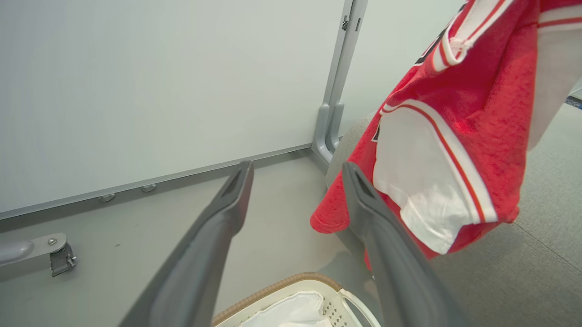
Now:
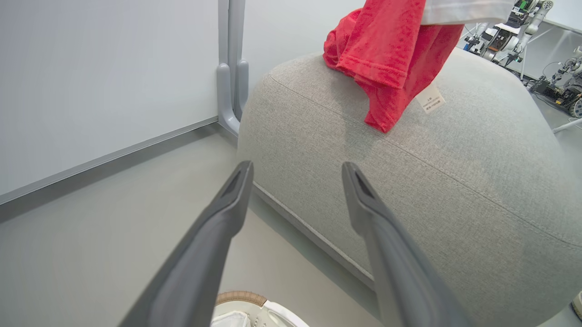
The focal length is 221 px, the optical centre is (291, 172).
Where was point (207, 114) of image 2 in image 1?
[303, 140]
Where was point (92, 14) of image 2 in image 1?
[250, 68]
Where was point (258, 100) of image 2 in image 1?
[354, 139]
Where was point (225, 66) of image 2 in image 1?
[326, 106]
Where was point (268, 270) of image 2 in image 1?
[335, 279]
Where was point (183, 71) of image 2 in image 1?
[295, 108]
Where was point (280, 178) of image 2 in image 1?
hidden
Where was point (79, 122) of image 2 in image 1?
[222, 137]
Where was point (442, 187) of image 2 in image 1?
[509, 234]
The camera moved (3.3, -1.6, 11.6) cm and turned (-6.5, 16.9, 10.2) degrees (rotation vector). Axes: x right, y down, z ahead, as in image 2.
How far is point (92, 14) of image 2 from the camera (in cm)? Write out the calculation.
Same point in image 1: (250, 68)
Lens distortion: too large to triangulate
Estimated depth ≈ 35.0 cm
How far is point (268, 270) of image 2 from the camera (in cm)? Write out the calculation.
Same point in image 1: (335, 279)
Lens distortion: small
Corrected for the turn = (335, 279) rotated by (6.5, -16.9, -10.2) degrees = (284, 244)
Disparity in y = 244 - 270 = -26 px
Pixels from centre = 244 - 172 = 72 px
Depth = (focal length · move down - pixels from centre · move ahead) / disparity = (221 · (-1.6) - 72 · 11.6) / (-26) = (-353.6 - 835.2) / (-26) = -1188.8 / (-26) = 45.7 cm
